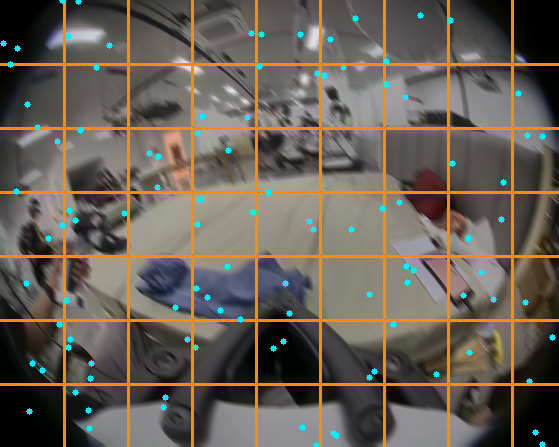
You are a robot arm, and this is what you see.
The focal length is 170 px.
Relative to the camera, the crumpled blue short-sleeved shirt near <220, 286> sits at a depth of 29 cm.
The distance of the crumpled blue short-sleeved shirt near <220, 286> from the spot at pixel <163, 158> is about 885 cm.
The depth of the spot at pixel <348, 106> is 201 cm.
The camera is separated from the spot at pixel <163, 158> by 634 cm.
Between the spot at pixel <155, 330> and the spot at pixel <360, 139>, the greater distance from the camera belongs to the spot at pixel <360, 139>.
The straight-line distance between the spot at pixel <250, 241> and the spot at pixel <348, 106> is 267 cm.
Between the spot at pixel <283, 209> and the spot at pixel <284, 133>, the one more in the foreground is the spot at pixel <283, 209>.
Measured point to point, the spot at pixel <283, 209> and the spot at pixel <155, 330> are 62 cm apart.
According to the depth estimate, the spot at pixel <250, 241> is 51 cm from the camera.
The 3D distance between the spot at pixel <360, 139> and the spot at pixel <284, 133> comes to 193 cm.
